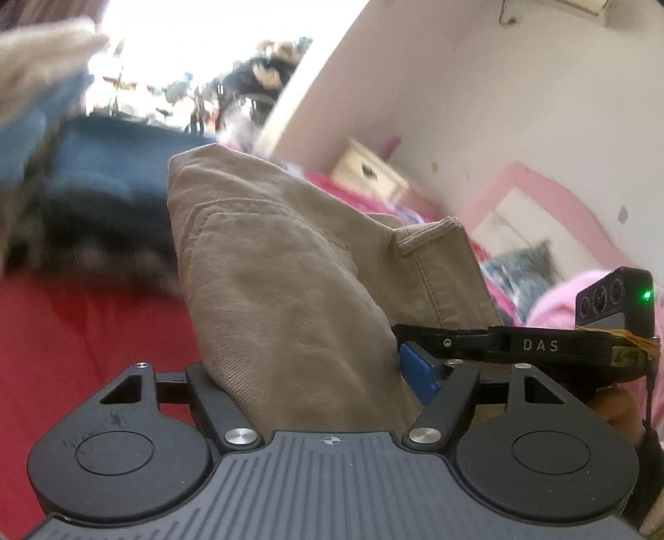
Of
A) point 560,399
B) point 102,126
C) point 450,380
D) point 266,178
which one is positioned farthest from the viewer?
point 102,126

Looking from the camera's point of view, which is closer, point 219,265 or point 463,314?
point 219,265

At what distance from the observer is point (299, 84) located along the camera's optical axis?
160.6 cm

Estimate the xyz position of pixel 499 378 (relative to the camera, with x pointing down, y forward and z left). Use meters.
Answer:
(0.035, 0.088, -0.054)

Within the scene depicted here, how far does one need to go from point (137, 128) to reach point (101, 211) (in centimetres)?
15.4

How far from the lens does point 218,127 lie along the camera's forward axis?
1.882 m

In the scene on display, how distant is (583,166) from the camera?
111.0cm

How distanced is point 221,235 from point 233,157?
54 mm

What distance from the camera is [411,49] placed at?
5.070 feet

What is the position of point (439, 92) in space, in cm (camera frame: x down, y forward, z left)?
(-122.2, 174.8, -70.9)

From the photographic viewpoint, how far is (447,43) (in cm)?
157.6

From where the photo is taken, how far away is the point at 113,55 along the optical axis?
44.13 inches

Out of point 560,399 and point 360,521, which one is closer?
point 360,521

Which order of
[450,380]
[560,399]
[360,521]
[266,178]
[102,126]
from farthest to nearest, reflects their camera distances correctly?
1. [102,126]
2. [266,178]
3. [450,380]
4. [560,399]
5. [360,521]

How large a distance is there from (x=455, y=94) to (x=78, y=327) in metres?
2.152

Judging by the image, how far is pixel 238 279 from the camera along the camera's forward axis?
102mm

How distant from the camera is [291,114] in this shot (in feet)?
5.305

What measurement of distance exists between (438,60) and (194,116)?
1758mm

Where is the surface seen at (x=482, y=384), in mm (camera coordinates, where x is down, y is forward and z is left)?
(35, 87, -47)

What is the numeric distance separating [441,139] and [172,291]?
189.3cm

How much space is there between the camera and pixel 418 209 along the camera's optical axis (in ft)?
5.188

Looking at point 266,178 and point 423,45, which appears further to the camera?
point 423,45

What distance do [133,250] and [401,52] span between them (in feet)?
6.449
